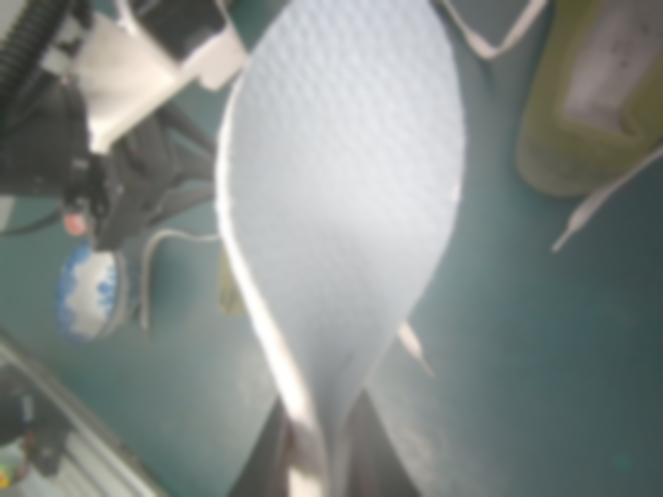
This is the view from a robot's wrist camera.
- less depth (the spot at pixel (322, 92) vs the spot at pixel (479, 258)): The spot at pixel (322, 92).
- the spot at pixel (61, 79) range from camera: 0.128 m.
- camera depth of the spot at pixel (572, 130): 0.179 m.
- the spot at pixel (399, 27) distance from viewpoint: 0.066 m.
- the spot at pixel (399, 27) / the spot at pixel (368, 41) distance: 0.008 m.
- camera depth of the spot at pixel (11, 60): 0.098 m.
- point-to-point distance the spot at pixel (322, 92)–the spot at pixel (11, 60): 0.129 m.
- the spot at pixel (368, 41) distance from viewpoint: 0.067 m.
